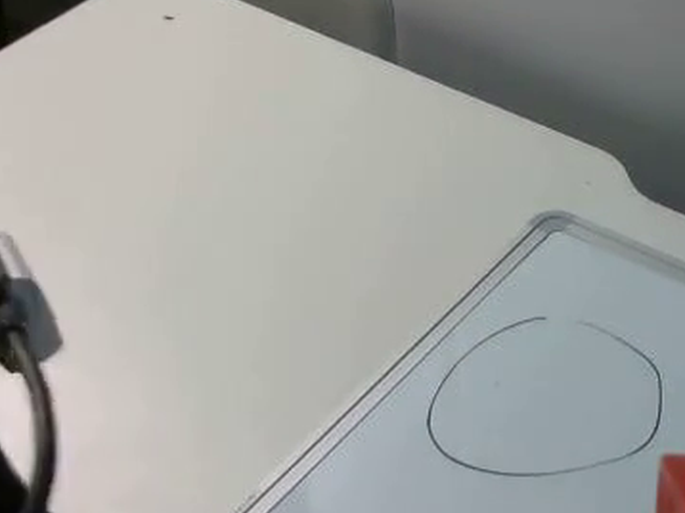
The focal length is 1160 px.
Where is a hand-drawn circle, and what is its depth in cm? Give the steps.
Location: (542, 395)
Opposite edges: (435, 396), (661, 396)
Size in the image = 661 - 435 = 226 px
Real size ≈ 13.0 cm
Depth = focal length × real size / size in the image = 1160 × 13.0 / 226 = 66.7 cm
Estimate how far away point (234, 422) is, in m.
0.68
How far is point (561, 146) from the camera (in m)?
0.84
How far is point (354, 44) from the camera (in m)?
1.03
